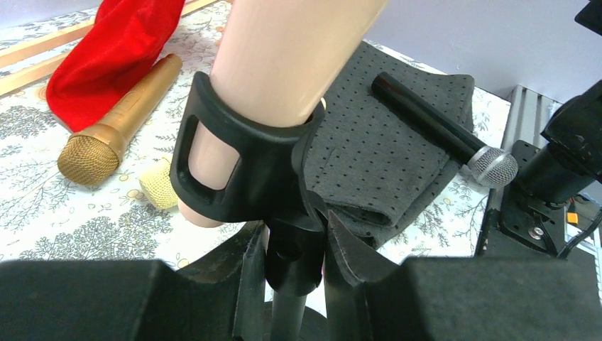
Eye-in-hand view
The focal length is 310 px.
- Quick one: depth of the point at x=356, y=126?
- Its depth is about 41.9 cm.
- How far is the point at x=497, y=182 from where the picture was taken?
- Looks like 37.1 cm.
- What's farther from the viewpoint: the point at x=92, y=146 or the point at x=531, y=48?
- Looks like the point at x=531, y=48.
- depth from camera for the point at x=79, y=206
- About 28.6 cm.
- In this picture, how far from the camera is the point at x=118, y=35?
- That's 35.7 cm.
